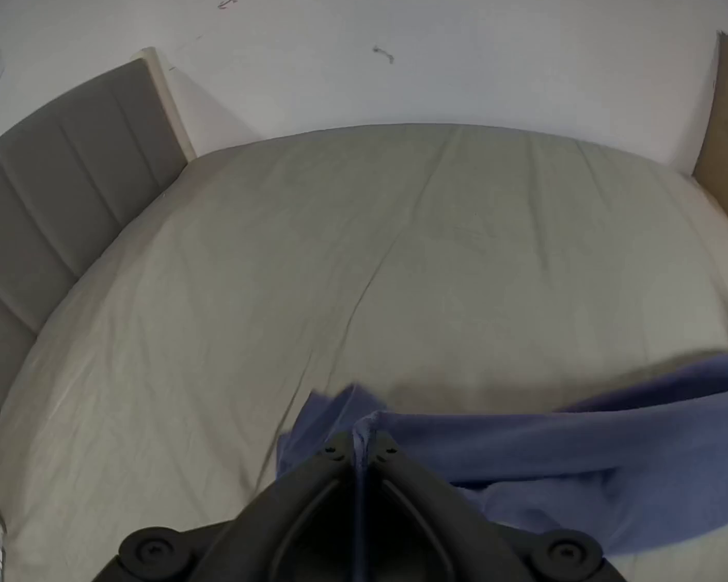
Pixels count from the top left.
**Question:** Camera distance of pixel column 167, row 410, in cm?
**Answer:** 19.8 centimeters

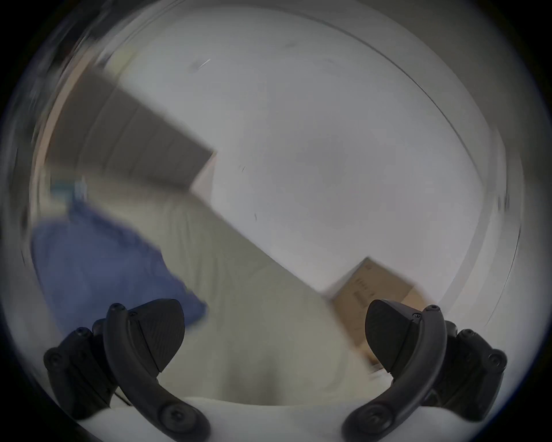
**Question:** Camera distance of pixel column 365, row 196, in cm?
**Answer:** 119.4 centimeters

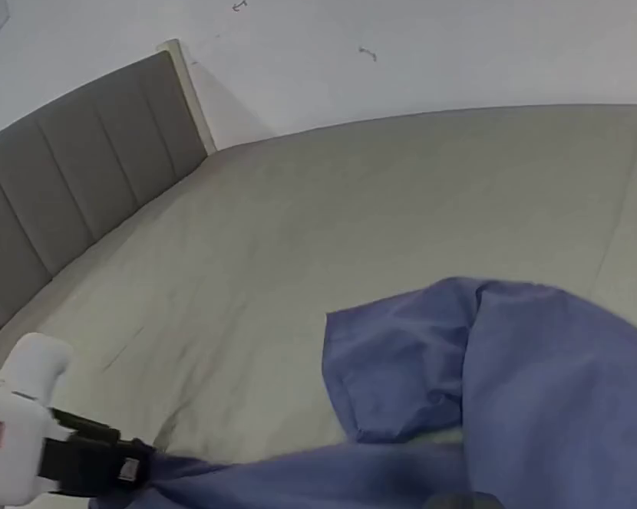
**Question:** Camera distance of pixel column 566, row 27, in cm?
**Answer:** 76.0 centimeters

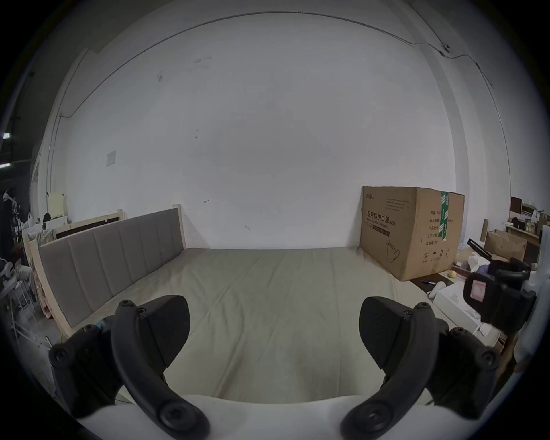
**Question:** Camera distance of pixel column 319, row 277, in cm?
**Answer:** 80.7 centimeters

